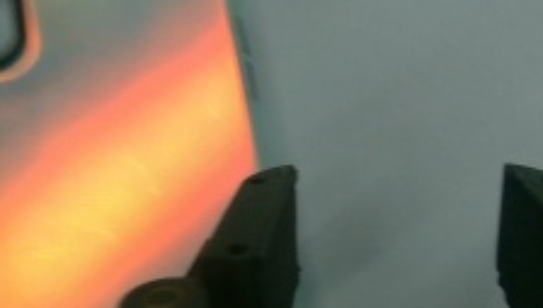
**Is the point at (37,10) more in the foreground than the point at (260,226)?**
nope

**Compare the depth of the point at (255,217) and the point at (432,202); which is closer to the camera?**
the point at (255,217)

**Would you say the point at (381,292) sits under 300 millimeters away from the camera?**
yep

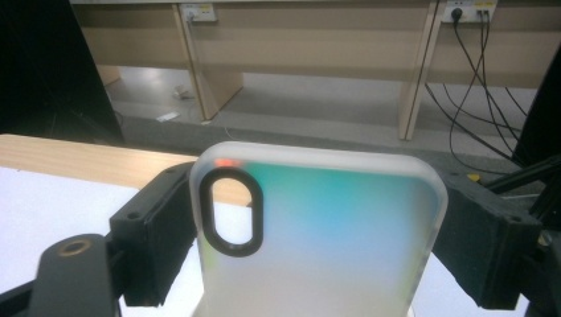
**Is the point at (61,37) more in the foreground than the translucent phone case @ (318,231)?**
nope

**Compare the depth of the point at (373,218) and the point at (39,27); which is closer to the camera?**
the point at (373,218)

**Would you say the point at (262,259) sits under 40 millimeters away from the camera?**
nope

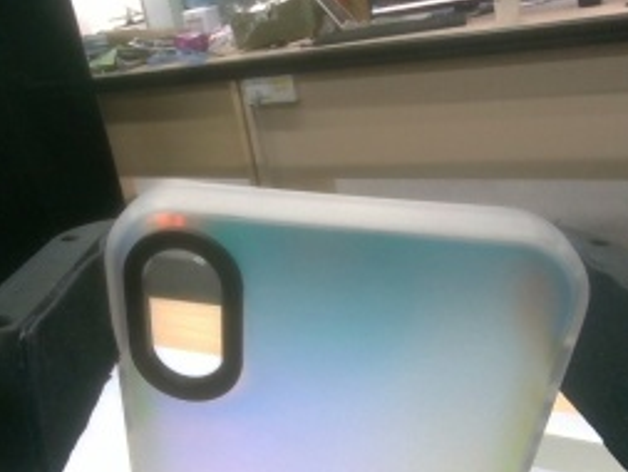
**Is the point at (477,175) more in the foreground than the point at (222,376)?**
nope

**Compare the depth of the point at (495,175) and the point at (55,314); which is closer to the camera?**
the point at (55,314)

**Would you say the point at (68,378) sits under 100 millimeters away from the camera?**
yep

